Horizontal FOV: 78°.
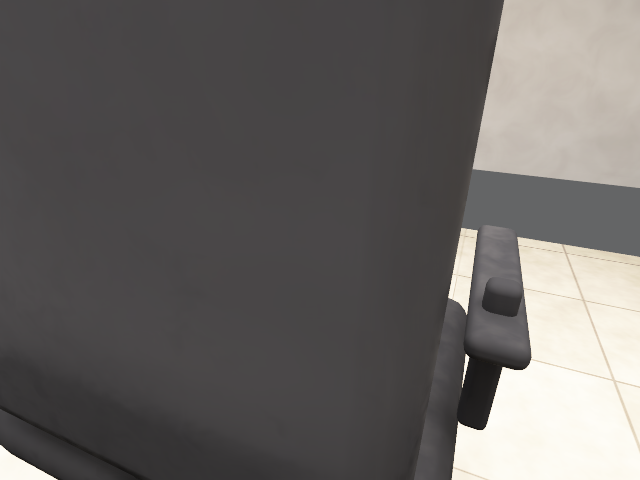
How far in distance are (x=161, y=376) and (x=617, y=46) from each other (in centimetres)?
480.6

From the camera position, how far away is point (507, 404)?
52.16 inches

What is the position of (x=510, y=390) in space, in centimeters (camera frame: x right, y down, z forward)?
(66.8, 52.7, 138.4)

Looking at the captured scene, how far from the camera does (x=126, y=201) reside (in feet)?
0.81

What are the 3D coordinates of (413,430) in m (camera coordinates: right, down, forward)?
(0.060, 0.123, 0.254)

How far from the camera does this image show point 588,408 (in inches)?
51.97

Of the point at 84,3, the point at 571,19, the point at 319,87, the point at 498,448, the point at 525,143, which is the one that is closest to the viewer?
the point at 319,87

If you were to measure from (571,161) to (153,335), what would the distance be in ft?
15.75

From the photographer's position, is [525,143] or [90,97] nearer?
[90,97]

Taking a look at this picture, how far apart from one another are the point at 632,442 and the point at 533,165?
364.3 centimetres

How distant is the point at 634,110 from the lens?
377.4 cm

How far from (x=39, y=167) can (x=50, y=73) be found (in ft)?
0.22

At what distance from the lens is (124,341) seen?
0.988 feet

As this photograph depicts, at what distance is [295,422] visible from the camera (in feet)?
0.85

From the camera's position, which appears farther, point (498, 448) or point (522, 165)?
point (522, 165)

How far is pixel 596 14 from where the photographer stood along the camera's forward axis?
11.907 feet

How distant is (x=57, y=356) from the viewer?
13.76 inches

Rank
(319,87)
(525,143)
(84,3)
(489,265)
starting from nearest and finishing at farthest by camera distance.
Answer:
1. (319,87)
2. (84,3)
3. (489,265)
4. (525,143)

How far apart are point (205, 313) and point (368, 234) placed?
0.13 m

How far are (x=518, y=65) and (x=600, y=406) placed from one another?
3.70 m

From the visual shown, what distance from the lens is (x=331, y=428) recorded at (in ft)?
0.81

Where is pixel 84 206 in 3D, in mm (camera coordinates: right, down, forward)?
(-156, -22, 262)

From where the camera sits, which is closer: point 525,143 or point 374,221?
point 374,221
